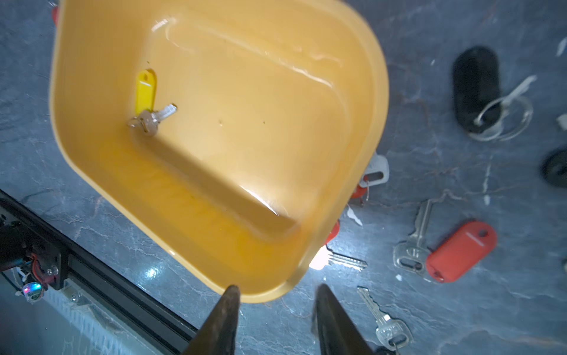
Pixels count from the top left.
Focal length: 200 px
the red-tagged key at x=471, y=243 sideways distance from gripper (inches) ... 5 right
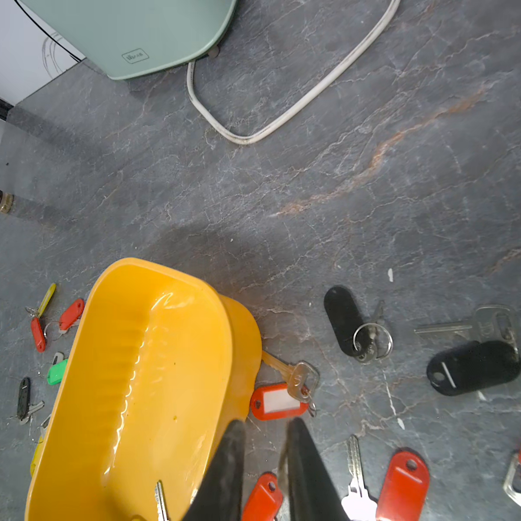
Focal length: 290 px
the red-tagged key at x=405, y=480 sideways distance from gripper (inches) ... 3 right
